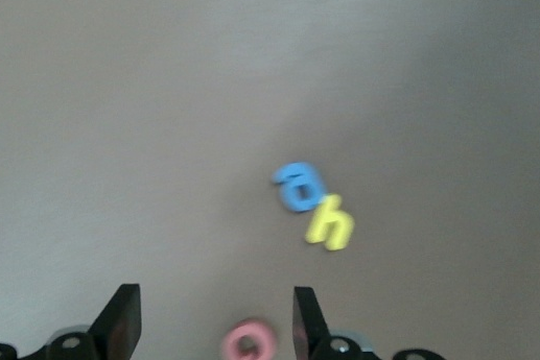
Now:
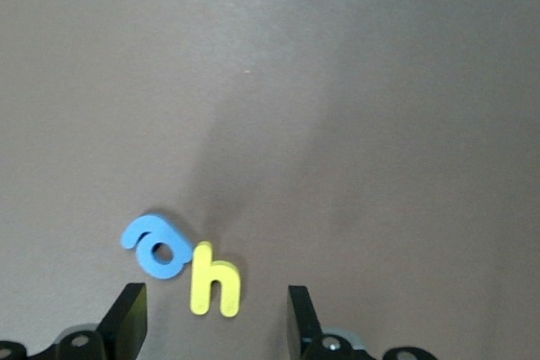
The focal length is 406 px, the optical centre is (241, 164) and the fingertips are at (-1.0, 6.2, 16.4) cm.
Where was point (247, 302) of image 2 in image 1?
[352, 243]
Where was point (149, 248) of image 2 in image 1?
[293, 187]
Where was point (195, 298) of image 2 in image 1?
[311, 232]
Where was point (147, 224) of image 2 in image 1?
[298, 169]
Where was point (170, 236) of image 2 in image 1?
[315, 181]
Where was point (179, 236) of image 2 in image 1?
[321, 182]
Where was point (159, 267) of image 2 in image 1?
[296, 202]
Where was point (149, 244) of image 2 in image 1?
[294, 184]
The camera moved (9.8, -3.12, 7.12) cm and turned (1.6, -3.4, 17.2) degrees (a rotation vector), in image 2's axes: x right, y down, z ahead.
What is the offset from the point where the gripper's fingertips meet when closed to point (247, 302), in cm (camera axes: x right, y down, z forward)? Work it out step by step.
In image 1: (352, 243)
Lens distortion: small
Without the rotation = (352, 243) rotated by (-1.6, 3.4, -17.2) degrees = (399, 215)
Disparity in x = 399 - 247 = 152 px
Pixels from centre = 399 - 241 = 158 px
Depth = (focal length * move right - pixels from centre * move ahead) / disparity = (406 * 9.8 - 158 * 7.12) / 152 = (3978.8 - 1124.96) / 152 = 2853.84 / 152 = 18.8 cm
Right of the camera = (x - centre x) * depth / focal length = (247 - 241) * 18.8 / 406 = 0.3 cm
Down from the camera = (y - centre y) * depth / focal length = (302 - 164) * 18.8 / 406 = 6.4 cm
From the fingertips = (right, down, depth) - fingertips = (0.3, 6.4, 18.8) - (-1.0, 6.2, 16.4) = (1.3, 0.2, 2.4) cm
If I closed now, would that point be between the fingertips? no
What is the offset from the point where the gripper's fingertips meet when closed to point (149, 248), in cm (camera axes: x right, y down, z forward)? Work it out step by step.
In image 1: (293, 187)
Lens distortion: small
Without the rotation = (293, 187) rotated by (-1.6, 3.4, -17.2) degrees = (324, 178)
Disparity in x = 324 - 149 = 175 px
Pixels from centre = 324 - 241 = 83 px
Depth = (focal length * move right - pixels from centre * move ahead) / disparity = (406 * 9.8 - 83 * 7.12) / 175 = (3978.8 - 590.96) / 175 = 3387.84 / 175 = 19.4 cm
Right of the camera = (x - centre x) * depth / focal length = (149 - 241) * 19.4 / 406 = -4.4 cm
Down from the camera = (y - centre y) * depth / focal length = (248 - 164) * 19.4 / 406 = 4.0 cm
From the fingertips = (right, down, depth) - fingertips = (-4.4, 4.0, 19.4) - (-1.0, 6.2, 16.4) = (-3.4, -2.2, 3.0) cm
If I closed now, would that point be between the fingertips? no
